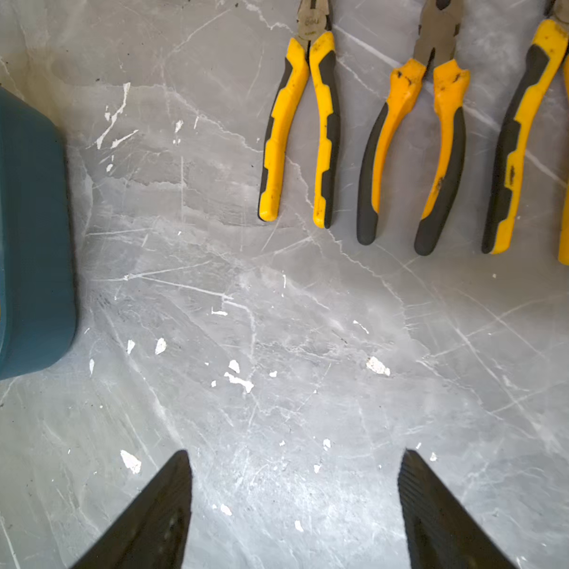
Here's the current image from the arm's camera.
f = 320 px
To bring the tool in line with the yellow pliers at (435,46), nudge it right.
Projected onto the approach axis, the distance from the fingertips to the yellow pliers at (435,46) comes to 17 centimeters.
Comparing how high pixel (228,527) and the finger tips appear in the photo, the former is lower.
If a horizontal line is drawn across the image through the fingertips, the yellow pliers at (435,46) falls above it.
